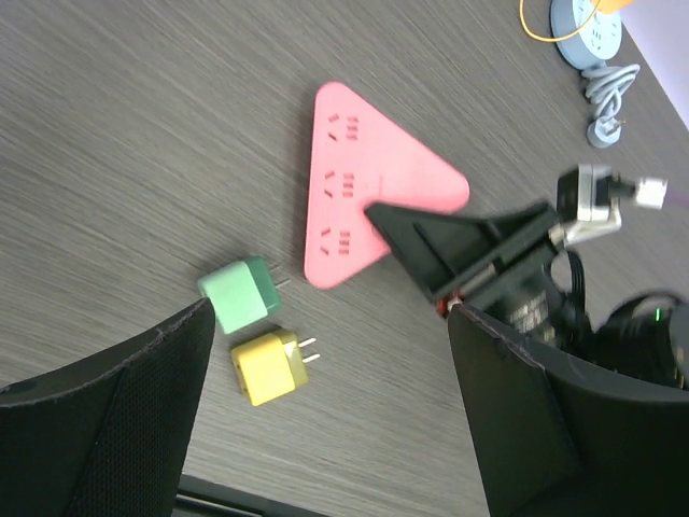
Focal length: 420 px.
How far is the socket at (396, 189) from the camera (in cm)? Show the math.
Real size ≈ 11.3 cm
Edge pixels: (310, 184), (468, 194)
Apparent size = sqrt((468 - 310)^2 + (194 - 184)^2) = 158 px
Depth = focal length * real size / apparent size = 420 * 11.3 / 158 = 30.0 cm
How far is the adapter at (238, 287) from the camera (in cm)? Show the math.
Real size ≈ 4.1 cm
Edge pixels: (228, 266), (254, 321)
Apparent size = sqrt((254 - 228)^2 + (321 - 266)^2) = 61 px
Depth = focal length * real size / apparent size = 420 * 4.1 / 61 = 28.2 cm
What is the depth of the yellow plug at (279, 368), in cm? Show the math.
Real size ≈ 4.3 cm
Edge pixels: (266, 335), (289, 391)
Apparent size = sqrt((289 - 266)^2 + (391 - 335)^2) = 61 px
Depth = focal length * real size / apparent size = 420 * 4.3 / 61 = 29.6 cm
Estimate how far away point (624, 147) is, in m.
0.584
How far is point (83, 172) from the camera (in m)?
0.258
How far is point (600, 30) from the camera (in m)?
0.493
